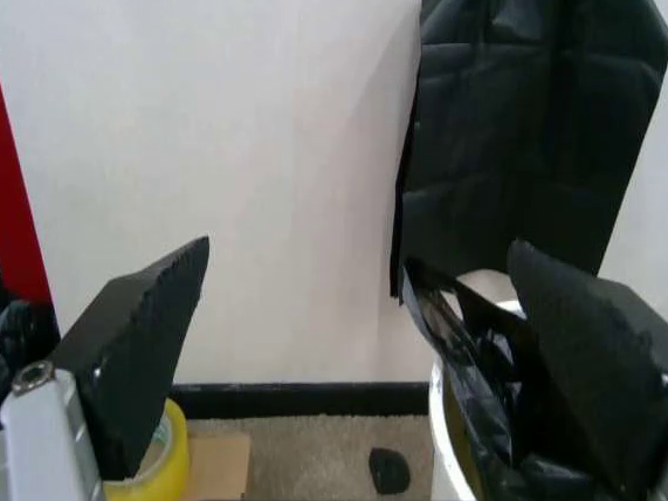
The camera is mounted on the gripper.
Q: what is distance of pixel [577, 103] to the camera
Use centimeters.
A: 45.0
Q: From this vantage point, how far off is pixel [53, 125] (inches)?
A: 17.2
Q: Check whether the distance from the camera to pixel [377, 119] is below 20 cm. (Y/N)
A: N
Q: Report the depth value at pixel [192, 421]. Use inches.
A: 23.7
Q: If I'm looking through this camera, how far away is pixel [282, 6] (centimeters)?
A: 41.9
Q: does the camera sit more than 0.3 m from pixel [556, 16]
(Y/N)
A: Y
